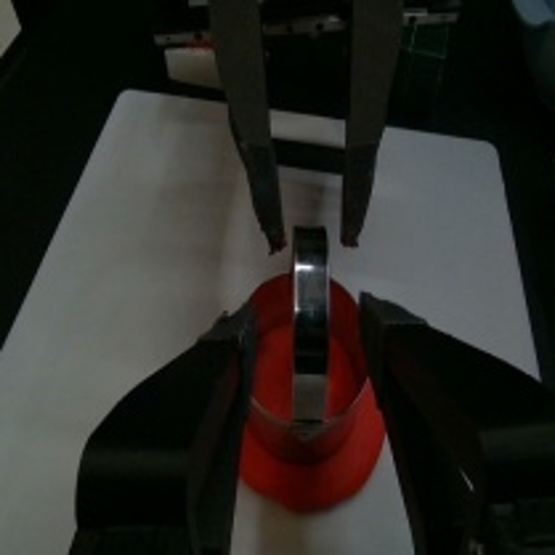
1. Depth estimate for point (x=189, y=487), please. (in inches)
2.8
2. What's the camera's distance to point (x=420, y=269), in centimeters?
23.5
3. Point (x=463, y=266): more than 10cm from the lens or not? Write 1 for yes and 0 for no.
1
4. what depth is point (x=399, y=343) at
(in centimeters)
10.6
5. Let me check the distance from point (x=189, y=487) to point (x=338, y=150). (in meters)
0.241
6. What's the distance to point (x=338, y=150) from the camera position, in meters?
0.286
